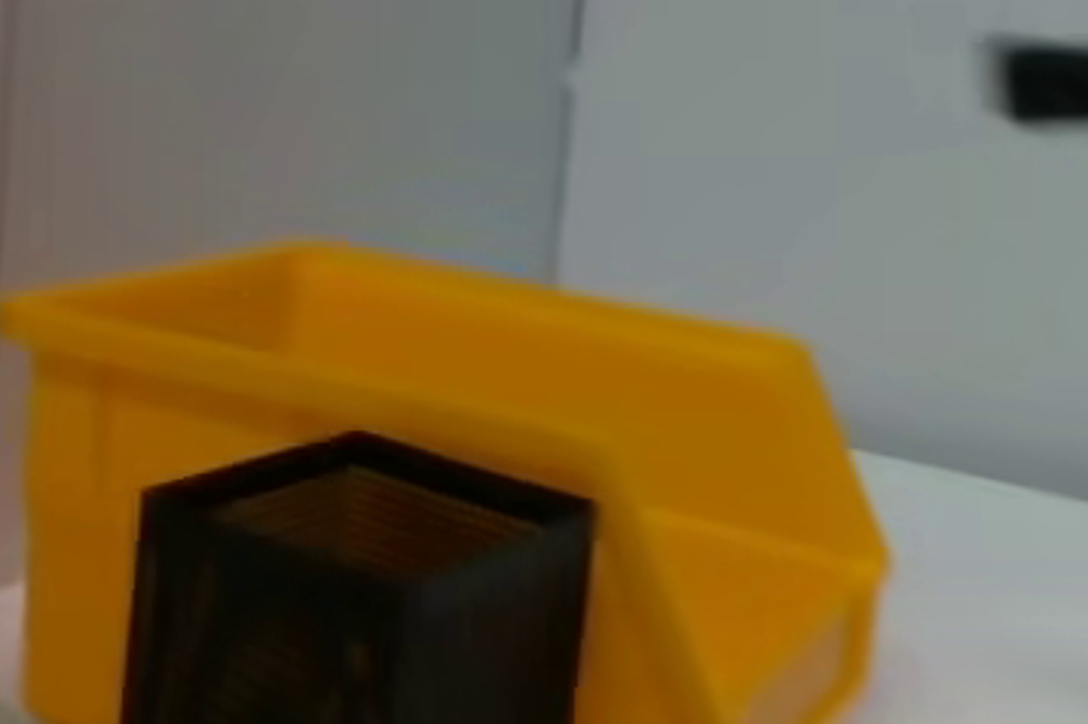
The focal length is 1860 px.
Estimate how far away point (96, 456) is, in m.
0.496
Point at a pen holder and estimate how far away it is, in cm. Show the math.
Pixel: (359, 621)
Edge pixels: (129, 633), (582, 633)
Size in pixels = 582 - 129 = 453 px
Actual size ~ 9.6 cm
Depth = focal length * actual size / size in pixels = 1860 * 9.6 / 453 = 39.4 cm
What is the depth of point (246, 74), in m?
0.699
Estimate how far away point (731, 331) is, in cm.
56.2
